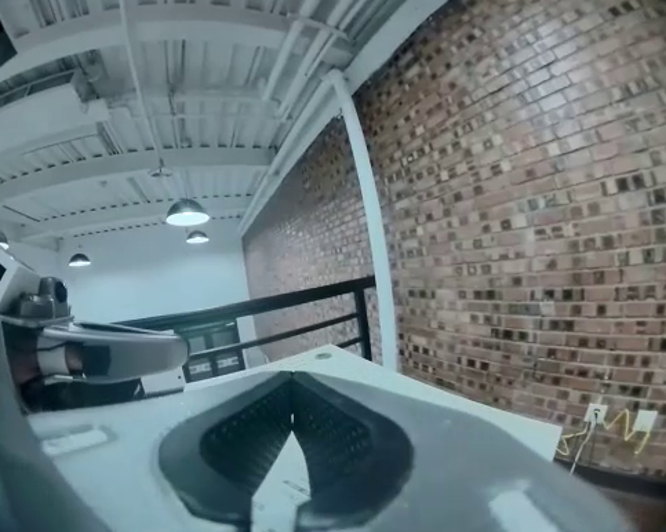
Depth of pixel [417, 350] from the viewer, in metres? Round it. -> 1.26
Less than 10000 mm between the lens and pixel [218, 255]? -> yep
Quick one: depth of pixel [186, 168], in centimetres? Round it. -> 209
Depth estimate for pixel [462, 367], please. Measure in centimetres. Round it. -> 101
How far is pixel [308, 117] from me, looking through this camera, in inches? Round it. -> 66
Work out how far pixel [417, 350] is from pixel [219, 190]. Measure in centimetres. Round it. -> 411
